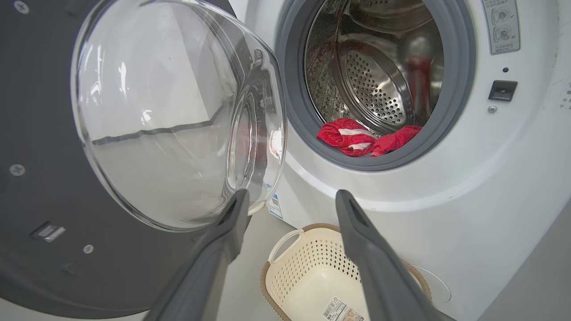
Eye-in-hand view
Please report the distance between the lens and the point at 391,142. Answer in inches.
14.6
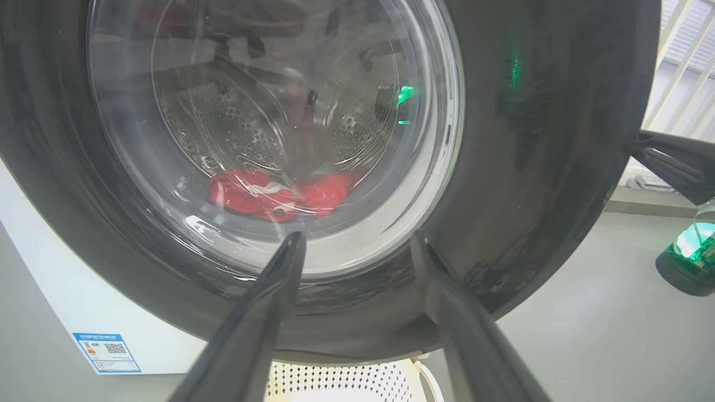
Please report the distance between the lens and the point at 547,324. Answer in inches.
25.3
